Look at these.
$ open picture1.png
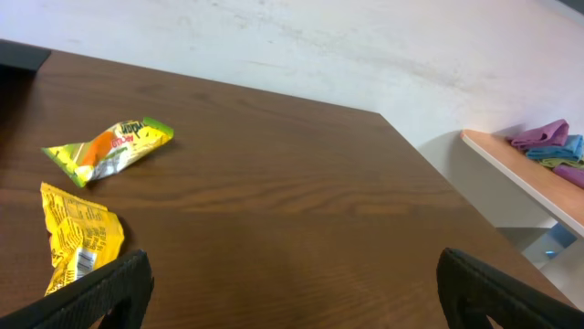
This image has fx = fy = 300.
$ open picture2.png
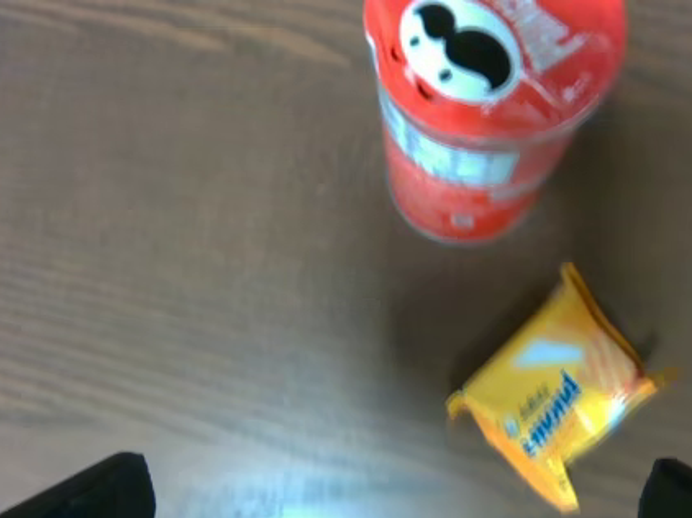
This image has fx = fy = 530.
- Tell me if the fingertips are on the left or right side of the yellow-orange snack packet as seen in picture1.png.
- Right.
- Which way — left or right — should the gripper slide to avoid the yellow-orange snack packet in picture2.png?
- Left.
